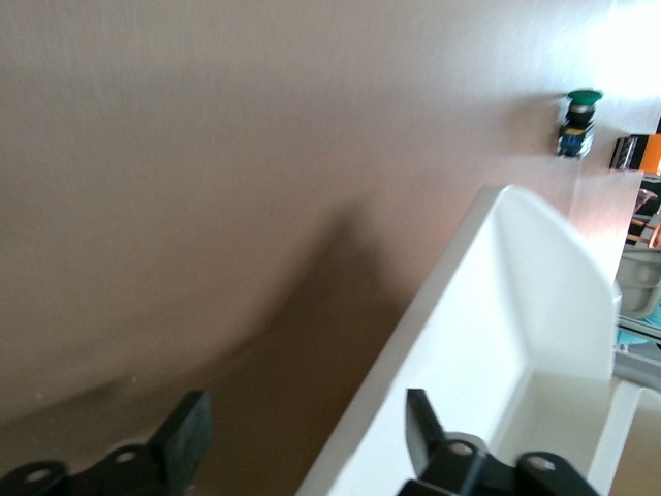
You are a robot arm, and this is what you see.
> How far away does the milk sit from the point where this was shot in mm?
milk not visible
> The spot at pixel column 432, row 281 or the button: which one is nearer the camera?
the spot at pixel column 432, row 281
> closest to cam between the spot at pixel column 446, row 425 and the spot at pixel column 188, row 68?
the spot at pixel column 188, row 68
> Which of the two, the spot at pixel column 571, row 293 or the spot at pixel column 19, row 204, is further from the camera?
the spot at pixel column 571, row 293
